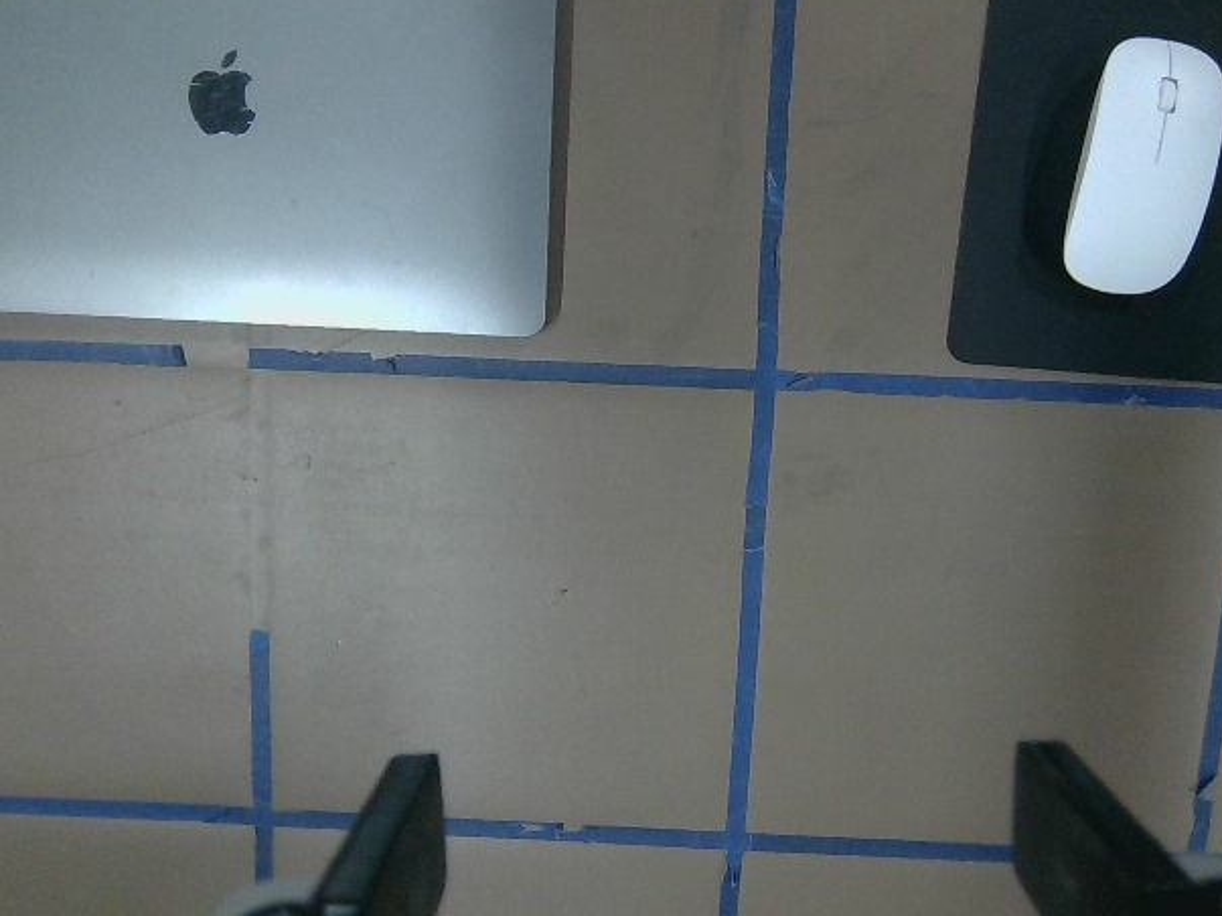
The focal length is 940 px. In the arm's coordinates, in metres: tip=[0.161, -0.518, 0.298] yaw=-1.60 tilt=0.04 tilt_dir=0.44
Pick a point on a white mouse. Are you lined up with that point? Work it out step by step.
White mouse: at (1146, 175)
Going straight down, the gripper lands at: (690, 501)
Gap right in the image ≈ 0.202 m
Gap up in the image ≈ 0.146 m
Image right, in the arm's axes = (cos(yaw), sin(yaw)) = (cos(-1.60), sin(-1.60)) = (-0.029, -1.000)
Image up, in the arm's axes = (-sin(yaw), cos(yaw)) = (1.000, -0.029)
Move = gap right × image right + gap up × image up = 0.202 × (-0.029, -1.000) + 0.146 × (1.000, -0.029) = (0.140, -0.206) m
Goal = tip + move = (0.161, -0.518) + (0.140, -0.206) = (0.301, -0.724) m
Distance to move = √(0.140² + (-0.206)²) = 0.249 m
Lined up (within 0.02 m)? 0.249 ≥ 0.02, so no
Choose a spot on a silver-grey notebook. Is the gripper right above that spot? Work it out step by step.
Silver-grey notebook: at (280, 134)
Going straight down, the gripper lands at: (690, 501)
Gap right in the image ≈ -0.186 m
Gap up in the image ≈ 0.177 m
Image right, in the arm's axes = (cos(yaw), sin(yaw)) = (cos(-1.60), sin(-1.60)) = (-0.029, -1.000)
Image up, in the arm's axes = (-sin(yaw), cos(yaw)) = (1.000, -0.029)
Move = gap right × image right + gap up × image up = -0.186 × (-0.029, -1.000) + 0.177 × (1.000, -0.029) = (0.182, 0.181) m
Goal = tip + move = (0.161, -0.518) + (0.182, 0.181) = (0.343, -0.337) m
Distance to move = √(0.182² + 0.181²) = 0.257 m
Lined up (within 0.02 m)? 0.257 ≥ 0.02, so no
